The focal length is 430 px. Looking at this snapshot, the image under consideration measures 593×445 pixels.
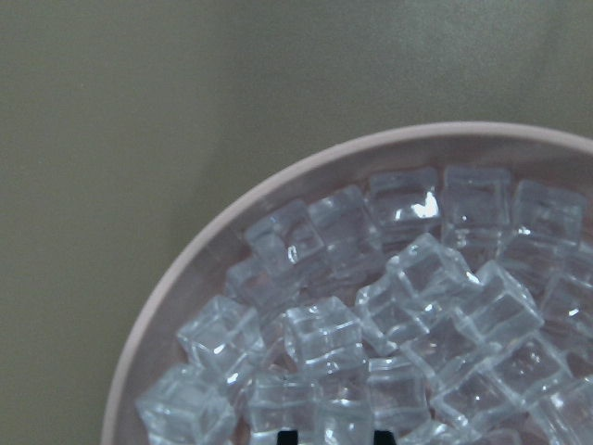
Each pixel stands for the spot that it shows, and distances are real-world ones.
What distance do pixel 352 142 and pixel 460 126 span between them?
5.1 cm

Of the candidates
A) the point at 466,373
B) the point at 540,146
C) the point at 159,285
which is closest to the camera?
the point at 466,373

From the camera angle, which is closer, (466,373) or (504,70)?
(466,373)

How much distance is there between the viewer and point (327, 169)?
198 millimetres

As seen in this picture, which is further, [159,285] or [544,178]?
[159,285]

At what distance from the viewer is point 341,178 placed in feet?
0.643

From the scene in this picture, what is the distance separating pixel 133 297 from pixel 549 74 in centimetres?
23.2

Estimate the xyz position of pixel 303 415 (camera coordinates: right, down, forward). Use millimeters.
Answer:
(2, 77, 170)

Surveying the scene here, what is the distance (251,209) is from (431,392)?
0.354ft

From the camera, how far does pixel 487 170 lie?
0.599 feet

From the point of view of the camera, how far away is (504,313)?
0.167 m

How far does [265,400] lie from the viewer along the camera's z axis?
17.4cm

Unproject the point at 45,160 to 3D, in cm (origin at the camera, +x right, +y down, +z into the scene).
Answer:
(-13.1, -3.2, 22.3)

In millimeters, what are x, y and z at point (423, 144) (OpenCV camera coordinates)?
(58, -35, 197)

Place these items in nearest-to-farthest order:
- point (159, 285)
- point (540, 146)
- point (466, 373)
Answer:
point (466, 373), point (540, 146), point (159, 285)

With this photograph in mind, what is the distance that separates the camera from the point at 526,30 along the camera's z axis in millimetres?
203

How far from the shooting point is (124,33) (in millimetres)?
219

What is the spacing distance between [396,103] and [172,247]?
133 mm

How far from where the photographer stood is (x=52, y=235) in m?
0.224

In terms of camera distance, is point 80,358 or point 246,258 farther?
point 80,358

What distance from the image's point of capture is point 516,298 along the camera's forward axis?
166mm

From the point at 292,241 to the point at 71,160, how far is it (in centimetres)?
12.6

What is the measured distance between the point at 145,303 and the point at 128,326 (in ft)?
0.052
